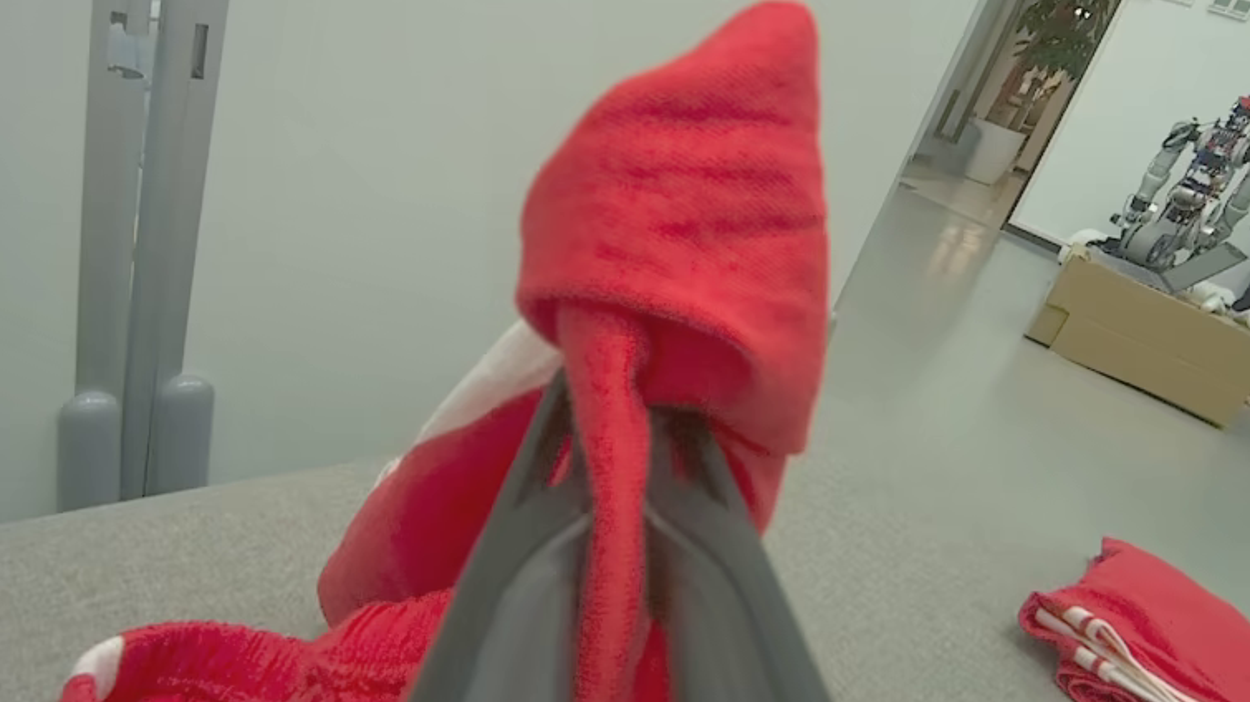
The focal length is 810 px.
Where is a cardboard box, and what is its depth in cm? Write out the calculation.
Position in the image: (1118, 328)
Edge pixels: (1135, 387), (1174, 298)
Size in the image = sqrt((1174 - 1135)^2 + (387 - 298)^2) = 97 px
Actual size ≈ 27.5 cm
Distance = focal length * actual size / size in the image = 810 * 27.5 / 97 = 229.6 cm
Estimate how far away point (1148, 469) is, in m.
1.835
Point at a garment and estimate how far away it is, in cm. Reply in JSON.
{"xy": [1169, 668], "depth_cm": 38.2}
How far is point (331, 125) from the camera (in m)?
0.588
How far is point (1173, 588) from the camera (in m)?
0.463
